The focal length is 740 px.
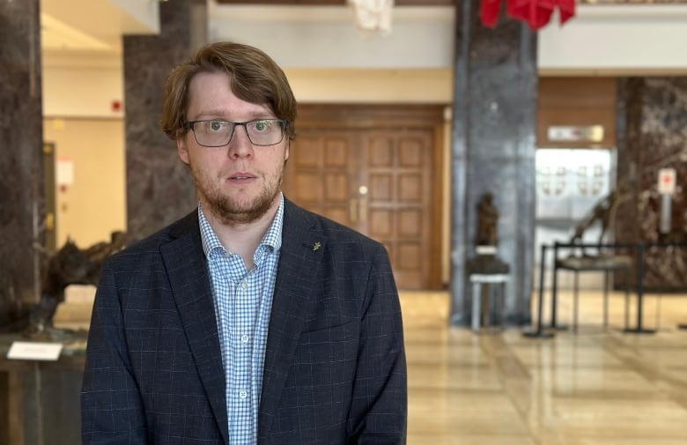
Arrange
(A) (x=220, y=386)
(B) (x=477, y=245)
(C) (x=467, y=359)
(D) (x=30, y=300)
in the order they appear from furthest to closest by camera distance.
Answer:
(B) (x=477, y=245) → (C) (x=467, y=359) → (D) (x=30, y=300) → (A) (x=220, y=386)

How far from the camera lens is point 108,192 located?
39.0 ft

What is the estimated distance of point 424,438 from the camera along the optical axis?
5059mm

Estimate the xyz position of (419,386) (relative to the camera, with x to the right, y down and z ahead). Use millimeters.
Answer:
(655, 1409, 6406)

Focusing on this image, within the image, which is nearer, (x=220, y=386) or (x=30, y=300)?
(x=220, y=386)

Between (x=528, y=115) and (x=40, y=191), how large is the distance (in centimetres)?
611

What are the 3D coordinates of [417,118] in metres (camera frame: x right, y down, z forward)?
(1.21, -1.72, 12.30)

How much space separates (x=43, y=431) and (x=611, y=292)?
10143mm

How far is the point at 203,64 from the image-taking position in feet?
5.55

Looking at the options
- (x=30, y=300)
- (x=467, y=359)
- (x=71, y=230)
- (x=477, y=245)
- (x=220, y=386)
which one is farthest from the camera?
(x=71, y=230)

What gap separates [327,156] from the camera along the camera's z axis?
12.5 meters

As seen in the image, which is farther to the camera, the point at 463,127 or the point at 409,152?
the point at 409,152

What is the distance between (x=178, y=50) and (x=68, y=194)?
4919 millimetres

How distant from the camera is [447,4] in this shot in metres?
9.13

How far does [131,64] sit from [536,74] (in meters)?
4.75

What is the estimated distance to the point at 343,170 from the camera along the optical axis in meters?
12.5

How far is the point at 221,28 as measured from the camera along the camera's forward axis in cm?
930

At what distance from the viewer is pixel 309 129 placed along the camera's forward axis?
1243 centimetres

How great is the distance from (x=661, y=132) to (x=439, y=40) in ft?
15.3

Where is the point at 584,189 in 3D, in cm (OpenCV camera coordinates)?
(395, -55, 1221)

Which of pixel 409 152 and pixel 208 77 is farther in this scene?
pixel 409 152

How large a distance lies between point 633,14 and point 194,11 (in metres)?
5.23

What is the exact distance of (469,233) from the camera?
9.23 meters
